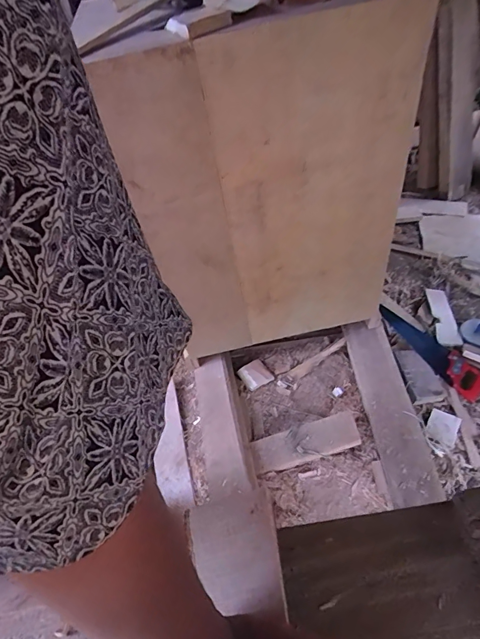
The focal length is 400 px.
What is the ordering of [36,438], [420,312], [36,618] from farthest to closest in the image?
[420,312] > [36,618] > [36,438]

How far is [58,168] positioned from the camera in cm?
11.9

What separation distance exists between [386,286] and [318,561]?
1.488 meters

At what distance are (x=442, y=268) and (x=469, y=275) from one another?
12.5 centimetres

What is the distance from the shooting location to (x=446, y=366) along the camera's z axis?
1.367m

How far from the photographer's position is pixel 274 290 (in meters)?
1.100

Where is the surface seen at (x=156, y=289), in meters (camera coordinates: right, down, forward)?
(-0.044, -0.016, 0.212)

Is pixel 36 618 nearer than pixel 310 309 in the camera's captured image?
Yes

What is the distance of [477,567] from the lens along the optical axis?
1.189ft

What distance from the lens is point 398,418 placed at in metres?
1.190

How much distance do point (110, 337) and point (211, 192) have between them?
763 mm

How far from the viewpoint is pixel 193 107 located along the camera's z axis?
76.0 centimetres

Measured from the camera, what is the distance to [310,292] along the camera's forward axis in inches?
43.62

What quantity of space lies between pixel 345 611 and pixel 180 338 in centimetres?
30.0

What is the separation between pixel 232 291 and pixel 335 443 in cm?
52.5

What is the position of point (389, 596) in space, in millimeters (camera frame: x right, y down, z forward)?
(132, 245, 352)

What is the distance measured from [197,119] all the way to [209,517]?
2.298 feet

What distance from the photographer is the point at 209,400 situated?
1306 mm

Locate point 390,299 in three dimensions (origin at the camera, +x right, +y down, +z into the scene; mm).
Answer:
(631, -82, 1667)

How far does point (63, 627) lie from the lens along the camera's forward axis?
0.367 metres

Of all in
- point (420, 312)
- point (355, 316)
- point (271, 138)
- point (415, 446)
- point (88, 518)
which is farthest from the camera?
point (420, 312)

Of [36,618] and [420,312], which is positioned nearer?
[36,618]

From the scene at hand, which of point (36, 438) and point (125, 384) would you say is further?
point (125, 384)
